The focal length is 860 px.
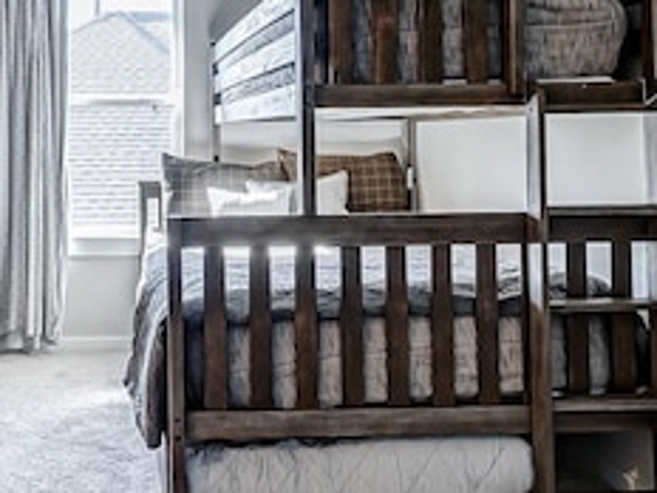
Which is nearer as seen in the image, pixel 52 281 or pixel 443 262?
pixel 443 262

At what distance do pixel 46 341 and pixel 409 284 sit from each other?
2369 millimetres

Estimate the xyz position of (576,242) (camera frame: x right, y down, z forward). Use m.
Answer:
(0.66, -0.03, 2.61)

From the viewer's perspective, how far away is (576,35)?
8.50 feet

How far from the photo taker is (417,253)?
11.2 ft

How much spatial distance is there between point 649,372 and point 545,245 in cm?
48

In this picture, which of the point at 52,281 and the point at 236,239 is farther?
the point at 52,281

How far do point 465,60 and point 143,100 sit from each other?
238 cm

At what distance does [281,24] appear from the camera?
105 inches

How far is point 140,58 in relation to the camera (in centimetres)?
443

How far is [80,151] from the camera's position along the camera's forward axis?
4.42 metres

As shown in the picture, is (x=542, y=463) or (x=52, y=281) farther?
(x=52, y=281)

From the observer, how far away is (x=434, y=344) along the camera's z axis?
258 centimetres

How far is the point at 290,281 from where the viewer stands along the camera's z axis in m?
2.63

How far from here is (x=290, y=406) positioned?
250 cm

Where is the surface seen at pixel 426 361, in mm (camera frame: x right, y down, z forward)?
(250, 308, 2610)

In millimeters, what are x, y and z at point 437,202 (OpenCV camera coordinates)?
(498, -233, 4420)

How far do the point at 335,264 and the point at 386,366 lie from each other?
15.8 inches

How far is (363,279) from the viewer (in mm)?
2696

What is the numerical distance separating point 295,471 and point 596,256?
122 cm

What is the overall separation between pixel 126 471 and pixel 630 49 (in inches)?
79.3
